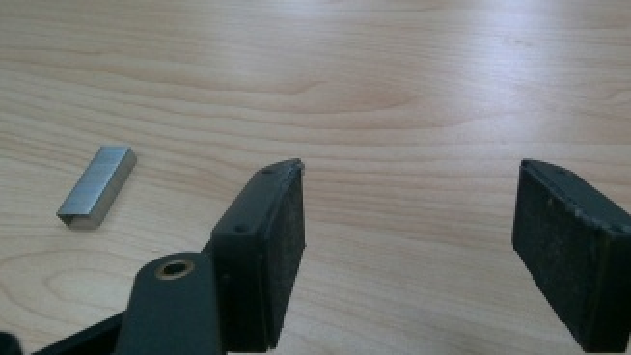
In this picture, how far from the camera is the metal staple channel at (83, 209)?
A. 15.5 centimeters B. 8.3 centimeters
A.

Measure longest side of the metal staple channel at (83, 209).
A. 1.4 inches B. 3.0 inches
A.

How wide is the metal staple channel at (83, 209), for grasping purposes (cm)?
1.6 centimeters

